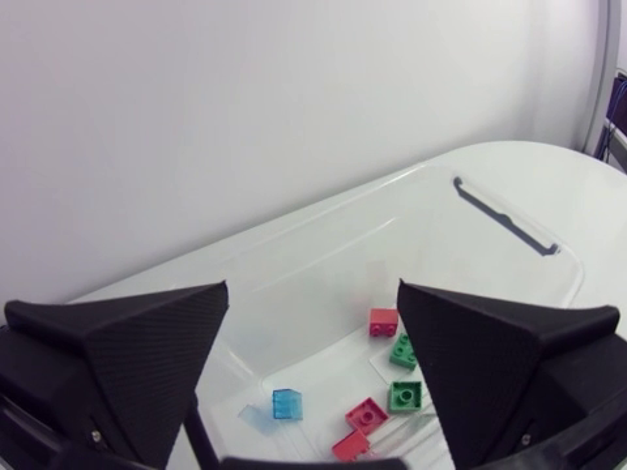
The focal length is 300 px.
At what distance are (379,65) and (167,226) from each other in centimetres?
43.8

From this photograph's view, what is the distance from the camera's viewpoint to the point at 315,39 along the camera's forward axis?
355 millimetres

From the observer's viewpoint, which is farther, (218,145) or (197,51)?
(218,145)

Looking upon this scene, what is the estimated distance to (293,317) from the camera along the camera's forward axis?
0.904 ft

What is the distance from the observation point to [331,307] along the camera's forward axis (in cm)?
29.6

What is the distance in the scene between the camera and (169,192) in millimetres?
406

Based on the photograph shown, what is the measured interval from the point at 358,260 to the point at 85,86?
15.20 inches

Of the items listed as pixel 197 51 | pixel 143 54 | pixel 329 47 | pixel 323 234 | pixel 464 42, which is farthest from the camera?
pixel 464 42

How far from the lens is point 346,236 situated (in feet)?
0.843

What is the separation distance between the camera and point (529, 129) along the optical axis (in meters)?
0.762

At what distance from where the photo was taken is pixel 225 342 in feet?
0.810

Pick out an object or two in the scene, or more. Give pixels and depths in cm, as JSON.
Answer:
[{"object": "container", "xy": [500, 214], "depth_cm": 23.0}]

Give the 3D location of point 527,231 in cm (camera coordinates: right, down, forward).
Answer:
(18.4, 0.1, 20.8)

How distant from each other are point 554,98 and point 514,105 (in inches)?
13.71

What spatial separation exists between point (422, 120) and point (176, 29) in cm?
47.7

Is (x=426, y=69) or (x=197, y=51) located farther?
(x=426, y=69)

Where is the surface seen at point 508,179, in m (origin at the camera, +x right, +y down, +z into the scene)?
(0.406, -0.108, 0.511)

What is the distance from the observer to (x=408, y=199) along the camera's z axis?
272 mm
